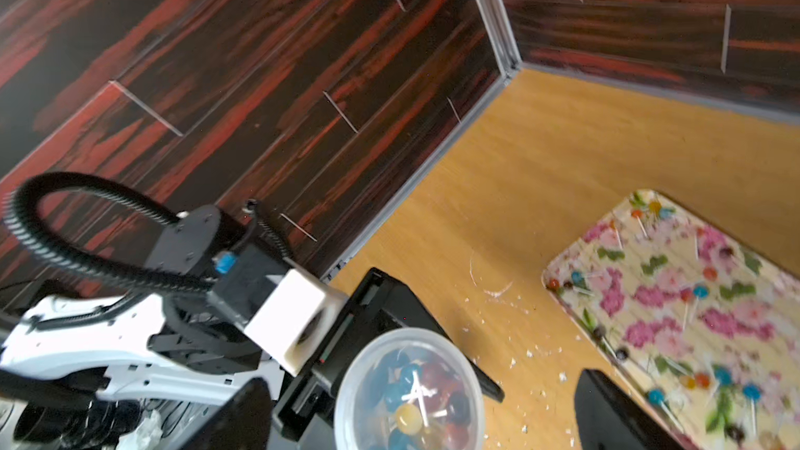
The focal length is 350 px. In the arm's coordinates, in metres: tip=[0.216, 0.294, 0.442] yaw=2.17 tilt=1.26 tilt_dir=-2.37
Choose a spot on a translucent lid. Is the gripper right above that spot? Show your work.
Translucent lid: at (409, 408)
Going straight down, the gripper lands at: (480, 430)
Error right in the picture: about -0.027 m
Error up in the picture: about 0.007 m
Picture right, in the arm's axes = (cos(yaw), sin(yaw)) = (cos(2.17), sin(2.17)) = (-0.564, 0.826)
Picture up, in the arm's axes = (-sin(yaw), cos(yaw)) = (-0.826, -0.564)
Move = error right * picture right + error up * picture up = -0.027 * (-0.564, 0.826) + 0.007 * (-0.826, -0.564) = (0.009, -0.026) m
Target = tip + move = (0.216, 0.294) + (0.009, -0.026) = (0.225, 0.268) m
Length of the move = sqrt(0.009^2 + (-0.026)^2) = 0.028 m
Lined up (within 0.02 m)? 0.028 >= 0.02, so no
